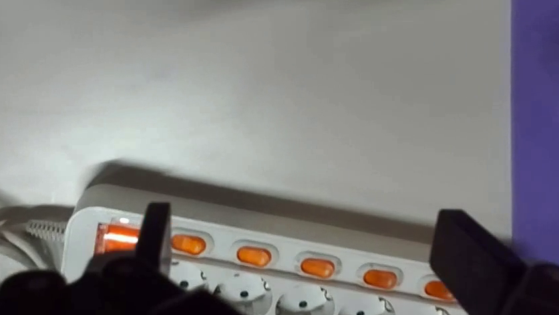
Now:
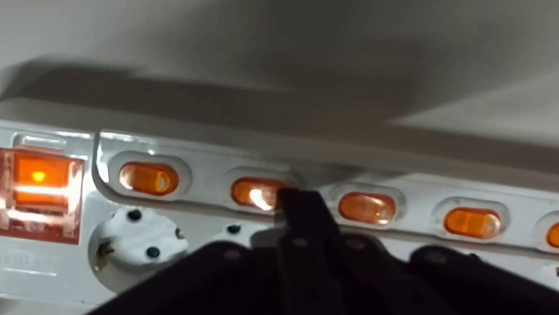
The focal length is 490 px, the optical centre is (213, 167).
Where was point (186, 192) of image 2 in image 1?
[209, 253]
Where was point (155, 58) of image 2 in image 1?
[193, 164]
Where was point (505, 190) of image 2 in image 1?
[400, 261]
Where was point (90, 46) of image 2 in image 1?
[153, 155]
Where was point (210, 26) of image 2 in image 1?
[228, 147]
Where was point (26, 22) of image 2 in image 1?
[114, 139]
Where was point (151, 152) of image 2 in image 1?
[191, 229]
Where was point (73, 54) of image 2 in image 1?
[141, 159]
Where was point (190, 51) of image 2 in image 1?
[215, 161]
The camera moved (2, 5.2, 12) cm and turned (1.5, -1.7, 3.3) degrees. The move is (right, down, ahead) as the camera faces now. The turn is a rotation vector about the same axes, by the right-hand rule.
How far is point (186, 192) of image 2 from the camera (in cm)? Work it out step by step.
Match in image 1: (209, 253)
Lens distortion: small
Corrected for the turn = (209, 253) rotated by (-1.5, 1.7, -3.3) degrees = (229, 266)
Disparity in y = 266 - 192 = 74 px
Pixels from centre = 266 - 167 = 99 px
Depth = (focal length * move down - pixels from centre * move ahead) / disparity = (490 * 5.2 - 99 * 12) / 74 = (2548 - 1188) / 74 = 1360 / 74 = 18.4 cm
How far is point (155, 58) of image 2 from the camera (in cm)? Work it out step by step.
Match in image 1: (193, 164)
Lens distortion: small
Corrected for the turn = (193, 164) rotated by (-1.5, 1.7, -3.3) degrees = (208, 178)
Disparity in y = 178 - 58 = 120 px
Pixels from centre = 178 - 167 = 11 px
Depth = (focal length * move down - pixels from centre * move ahead) / disparity = (490 * 5.2 - 11 * 12) / 120 = (2548 - 132) / 120 = 2416 / 120 = 20.1 cm
